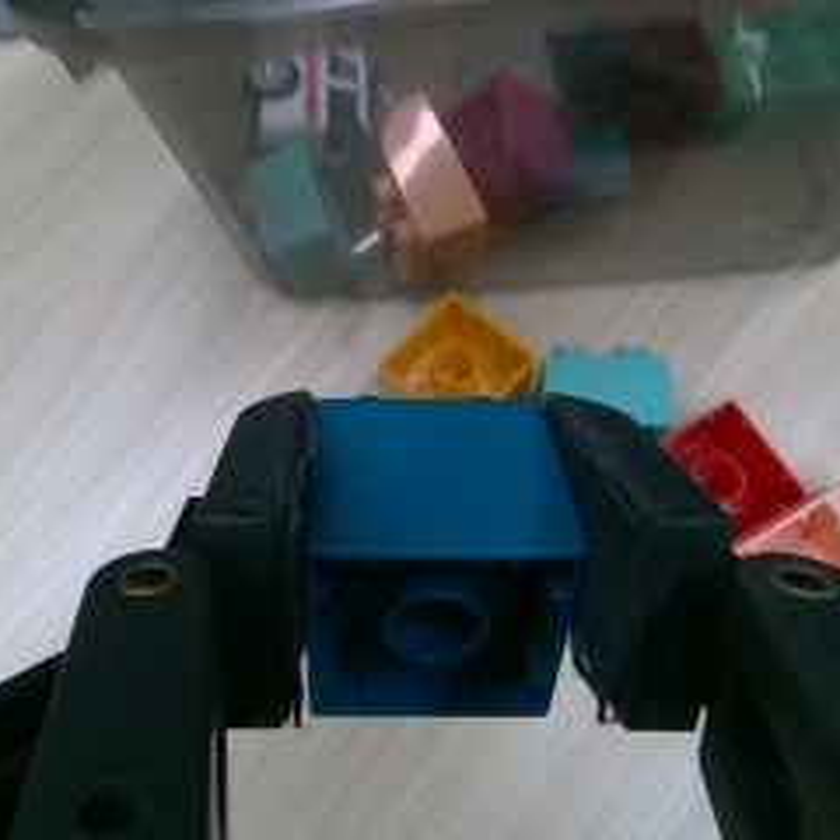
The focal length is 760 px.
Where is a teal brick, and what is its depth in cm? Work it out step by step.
Pixel: (614, 379)
Edges: (544, 357), (672, 394)
Size in the image = √((672 − 544)² + (394 − 357)²) = 133 px
Physical size ≈ 3.3 cm
Distance from the camera = focal length × physical size / size in the image = 760 × 3.3 / 133 = 18.9 cm
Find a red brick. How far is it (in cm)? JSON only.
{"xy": [729, 460], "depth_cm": 19.4}
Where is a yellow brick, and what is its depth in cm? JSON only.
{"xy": [460, 351], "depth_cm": 21.4}
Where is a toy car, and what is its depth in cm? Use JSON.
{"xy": [313, 85], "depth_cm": 14.4}
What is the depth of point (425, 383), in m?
0.219
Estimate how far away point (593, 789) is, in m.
0.191
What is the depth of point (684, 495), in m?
0.079
